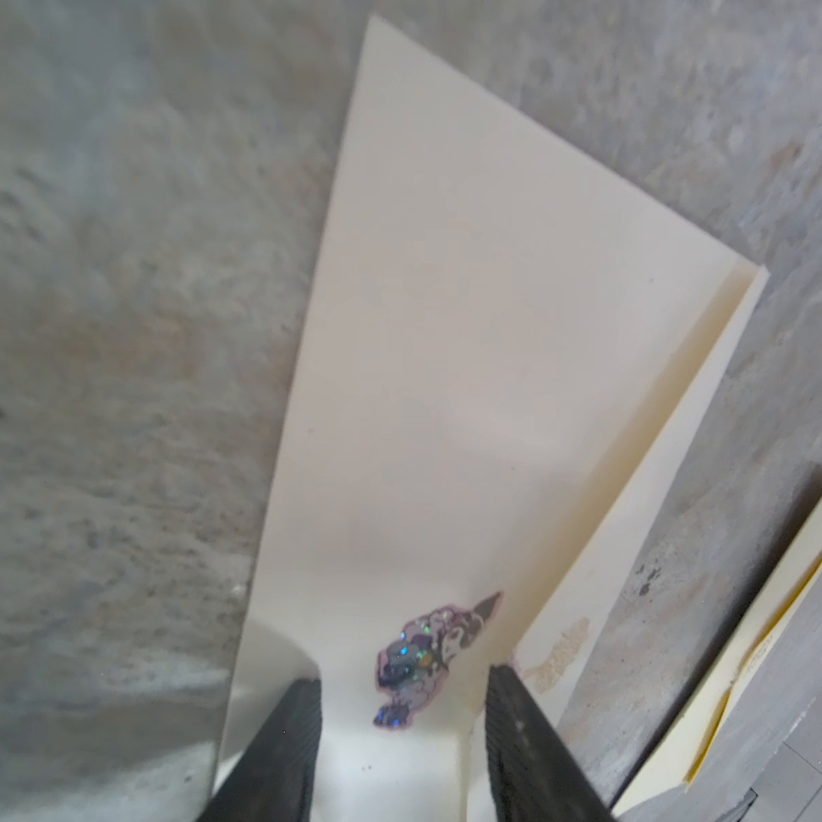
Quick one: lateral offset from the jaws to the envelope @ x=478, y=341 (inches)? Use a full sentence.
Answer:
Lining my fingers up with the envelope @ x=478, y=341 takes a sideways move of 0.6in to the right.
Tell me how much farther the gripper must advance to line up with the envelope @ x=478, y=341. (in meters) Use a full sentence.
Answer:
Only counting the approach direction, the envelope @ x=478, y=341 is forward of the fingertip plane by 0.020m.
